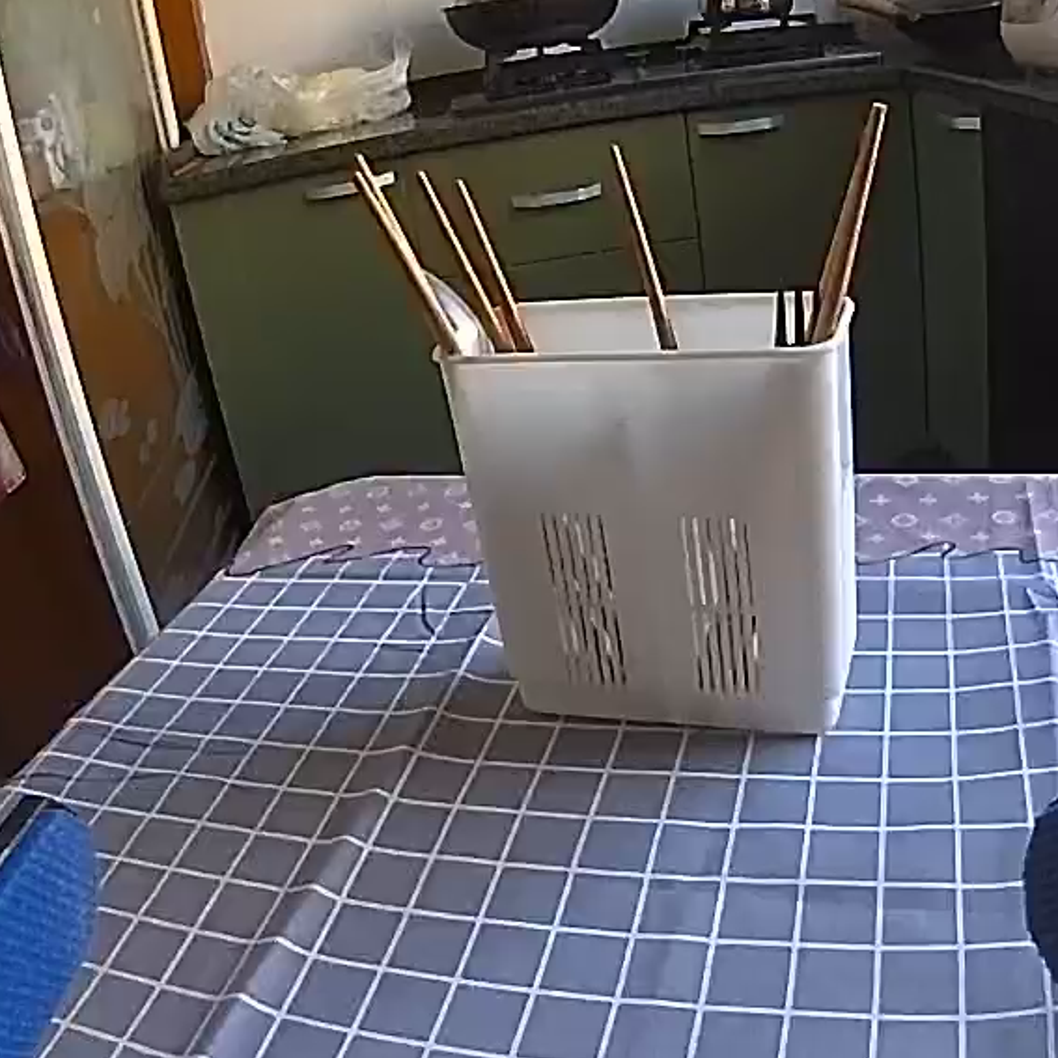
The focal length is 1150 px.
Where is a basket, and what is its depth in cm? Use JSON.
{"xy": [665, 508], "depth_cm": 40.3}
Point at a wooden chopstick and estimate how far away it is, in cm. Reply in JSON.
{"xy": [840, 264], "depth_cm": 39.4}
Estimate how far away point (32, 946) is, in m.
0.091
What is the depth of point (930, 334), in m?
2.008
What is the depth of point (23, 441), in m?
1.400
